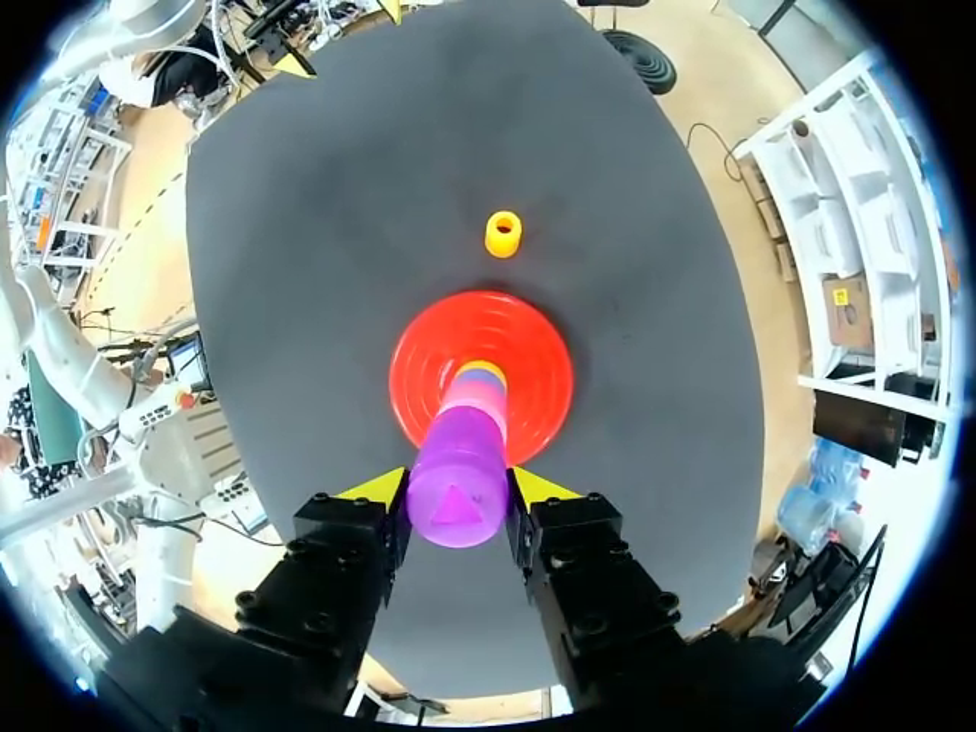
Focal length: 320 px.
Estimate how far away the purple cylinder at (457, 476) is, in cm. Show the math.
Physical size ≈ 3.9 cm
Edge pixels: (410, 476), (505, 476)
Size in pixels = 505 − 410 = 95 px
Distance = focal length × physical size / size in pixels = 320 × 3.9 / 95 = 13.1 cm
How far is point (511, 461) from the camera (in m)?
0.289
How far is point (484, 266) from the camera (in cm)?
29.8
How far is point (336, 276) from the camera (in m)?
0.311
